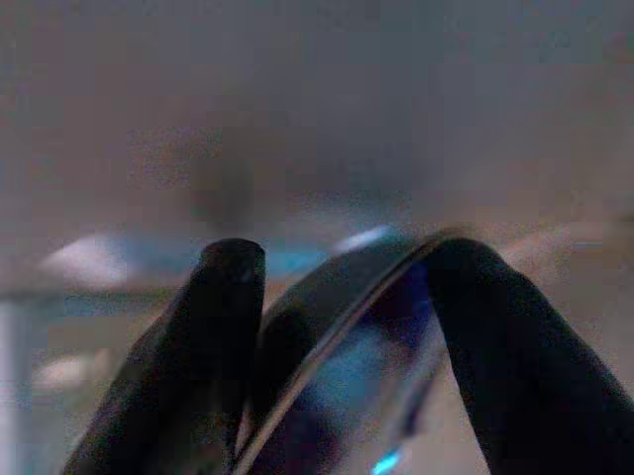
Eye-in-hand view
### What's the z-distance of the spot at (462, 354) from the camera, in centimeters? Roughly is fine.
approx. 7 centimeters

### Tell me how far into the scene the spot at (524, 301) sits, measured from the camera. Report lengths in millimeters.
approx. 69 millimeters

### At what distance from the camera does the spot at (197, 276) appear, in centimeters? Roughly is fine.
approx. 8 centimeters

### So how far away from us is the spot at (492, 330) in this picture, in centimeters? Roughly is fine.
approx. 7 centimeters

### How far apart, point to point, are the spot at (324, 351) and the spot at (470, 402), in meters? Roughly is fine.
approx. 0.03 meters

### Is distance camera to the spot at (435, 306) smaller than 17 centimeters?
yep

